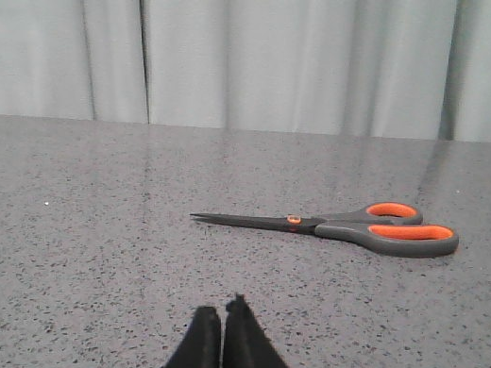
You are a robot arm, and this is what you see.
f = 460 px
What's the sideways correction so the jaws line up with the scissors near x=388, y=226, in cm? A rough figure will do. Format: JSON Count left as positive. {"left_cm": -13}
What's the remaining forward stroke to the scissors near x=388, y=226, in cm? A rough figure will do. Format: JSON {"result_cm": 23}
